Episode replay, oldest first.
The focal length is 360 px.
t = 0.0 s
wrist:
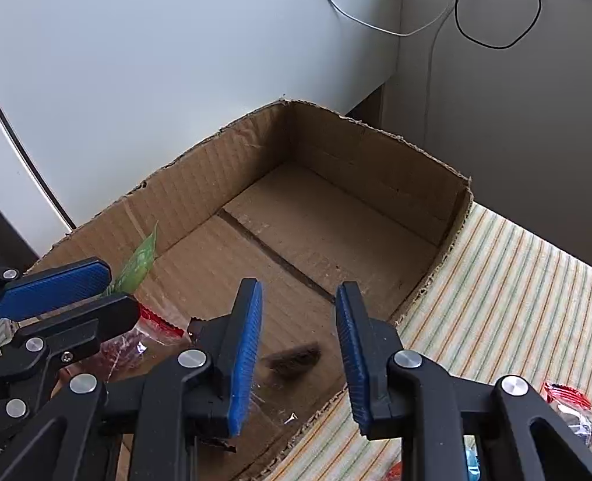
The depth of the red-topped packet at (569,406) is 161 millimeters.
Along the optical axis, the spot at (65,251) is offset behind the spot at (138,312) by 57 millimeters.
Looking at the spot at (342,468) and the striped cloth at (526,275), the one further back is the striped cloth at (526,275).
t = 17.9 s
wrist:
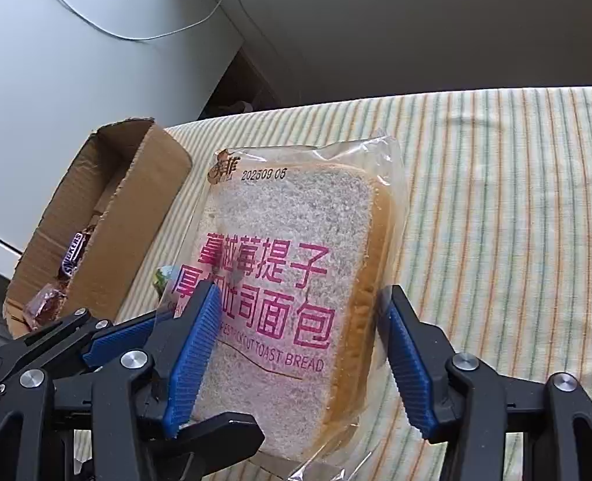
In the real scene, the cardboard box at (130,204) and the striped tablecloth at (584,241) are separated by 334 millimeters, point to point.
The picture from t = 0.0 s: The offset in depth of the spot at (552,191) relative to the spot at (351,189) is 277 millimeters.
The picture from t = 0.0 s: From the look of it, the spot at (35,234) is 234 millimeters from the camera.
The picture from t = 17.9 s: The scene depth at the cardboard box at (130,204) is 290 millimeters.
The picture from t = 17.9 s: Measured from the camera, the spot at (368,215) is 97 millimeters away.
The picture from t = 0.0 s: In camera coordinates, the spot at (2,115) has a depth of 173 millimeters.
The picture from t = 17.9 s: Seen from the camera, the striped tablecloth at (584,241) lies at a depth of 149 millimeters.
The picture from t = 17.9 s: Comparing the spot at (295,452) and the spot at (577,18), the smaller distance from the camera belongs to the spot at (295,452).
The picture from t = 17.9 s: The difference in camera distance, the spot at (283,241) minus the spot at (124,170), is -305 millimeters.
